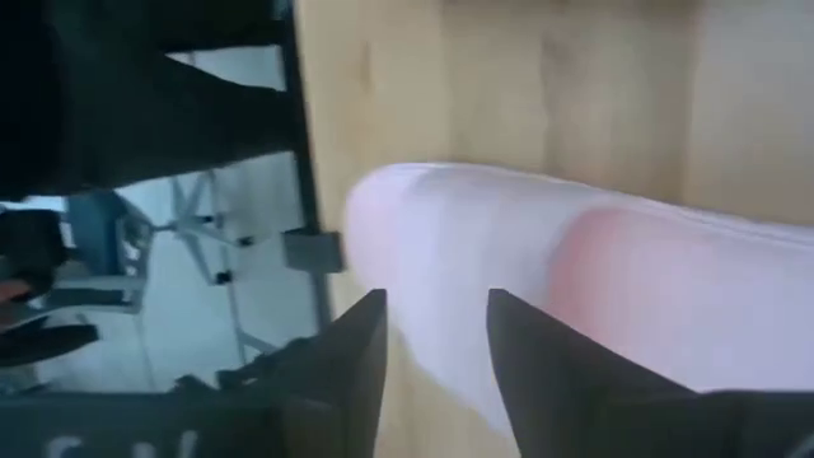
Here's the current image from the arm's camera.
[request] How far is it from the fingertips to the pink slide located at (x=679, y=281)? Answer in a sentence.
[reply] Right now, the pink slide located at (x=679, y=281) is 9.1 cm from the gripper tips.
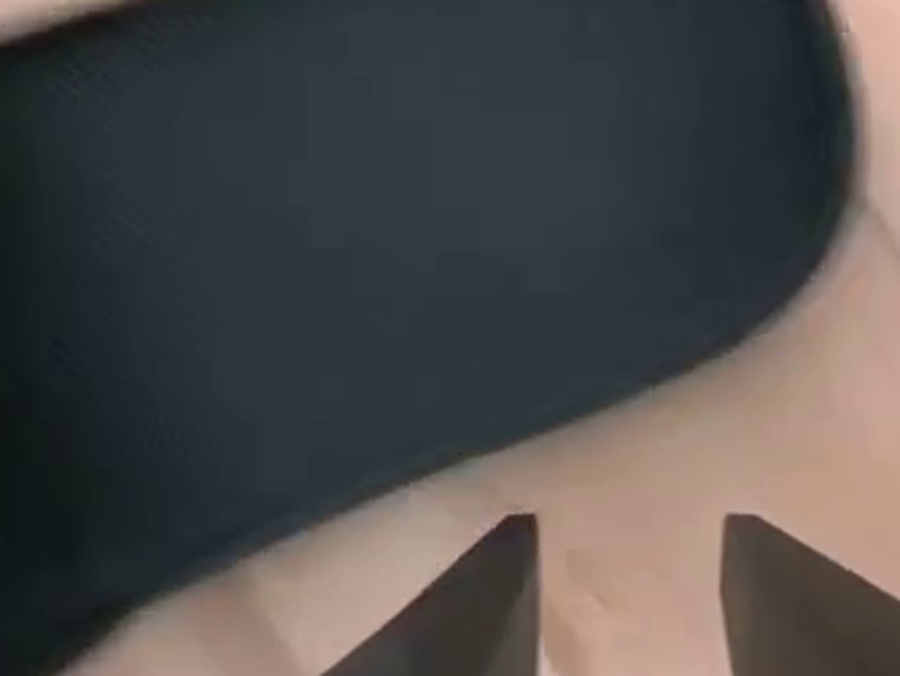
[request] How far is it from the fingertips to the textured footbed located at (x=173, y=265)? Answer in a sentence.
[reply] Right now, the textured footbed located at (x=173, y=265) is 9.1 cm from the gripper tips.
